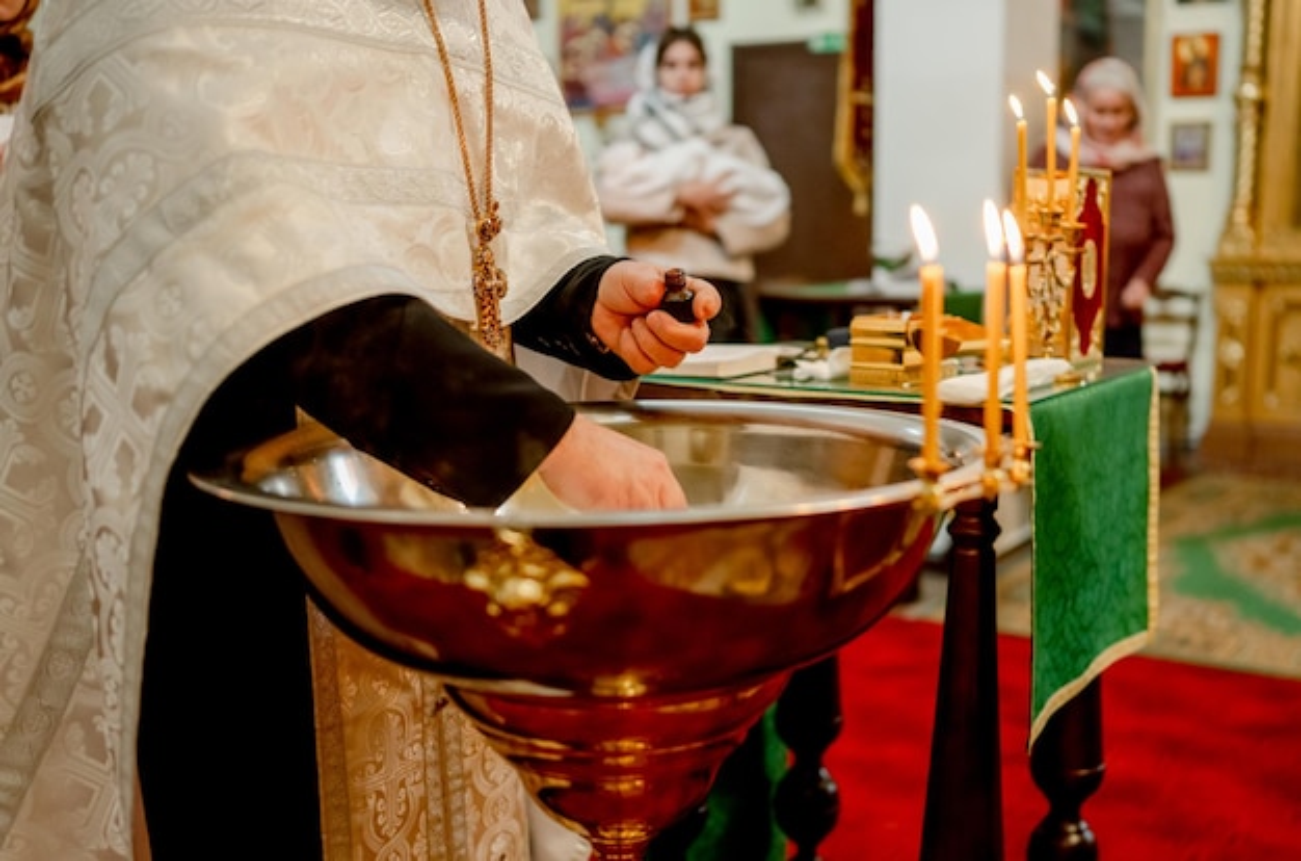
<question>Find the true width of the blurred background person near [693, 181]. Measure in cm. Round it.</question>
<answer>I'd put it at 41 cm.</answer>
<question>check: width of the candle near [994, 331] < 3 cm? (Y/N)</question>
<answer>Y.</answer>
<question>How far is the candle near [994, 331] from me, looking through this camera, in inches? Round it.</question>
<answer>58 in from the camera.</answer>
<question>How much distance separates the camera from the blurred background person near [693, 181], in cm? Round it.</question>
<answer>It's roughly 483 cm from the lens.</answer>
